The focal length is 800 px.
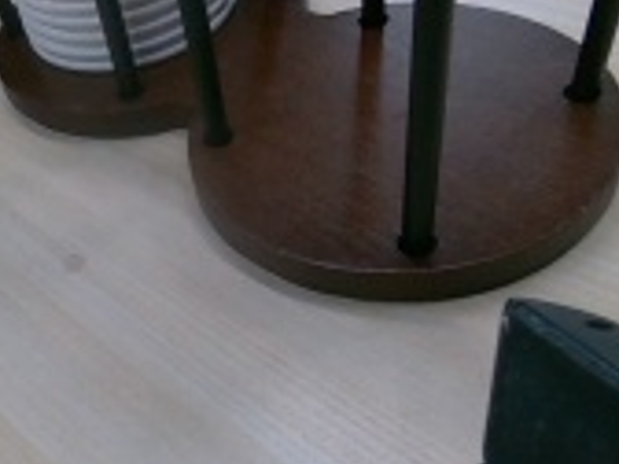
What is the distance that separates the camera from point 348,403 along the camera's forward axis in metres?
0.173

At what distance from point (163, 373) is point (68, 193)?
74 millimetres

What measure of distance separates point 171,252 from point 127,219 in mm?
20

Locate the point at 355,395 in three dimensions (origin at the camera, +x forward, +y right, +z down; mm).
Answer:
(174, 9, 35)

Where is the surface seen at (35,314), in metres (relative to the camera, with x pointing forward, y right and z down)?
(0.195, -0.070, 0.021)

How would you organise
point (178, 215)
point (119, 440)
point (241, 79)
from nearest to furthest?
point (119, 440) → point (178, 215) → point (241, 79)

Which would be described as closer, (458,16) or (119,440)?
(119,440)

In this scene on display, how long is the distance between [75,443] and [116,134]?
105 millimetres

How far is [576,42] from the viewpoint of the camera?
23.5 centimetres

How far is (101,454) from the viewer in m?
0.166

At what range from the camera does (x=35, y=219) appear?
0.722ft

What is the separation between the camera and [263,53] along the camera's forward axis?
24.6cm

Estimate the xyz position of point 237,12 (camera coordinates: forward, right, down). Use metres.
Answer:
(0.264, -0.024, -0.070)

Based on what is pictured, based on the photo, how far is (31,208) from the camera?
0.224 m

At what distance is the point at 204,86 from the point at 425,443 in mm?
102

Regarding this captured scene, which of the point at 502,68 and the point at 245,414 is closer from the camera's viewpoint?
the point at 245,414

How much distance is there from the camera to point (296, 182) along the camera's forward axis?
8.12 inches

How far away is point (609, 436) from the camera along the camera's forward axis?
0.085 m

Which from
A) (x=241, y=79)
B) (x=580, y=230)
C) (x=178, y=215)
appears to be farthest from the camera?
(x=241, y=79)

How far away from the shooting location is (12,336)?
0.625ft

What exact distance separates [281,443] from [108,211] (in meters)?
0.088

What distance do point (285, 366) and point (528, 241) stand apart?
0.058 m

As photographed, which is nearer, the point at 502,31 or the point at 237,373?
the point at 237,373
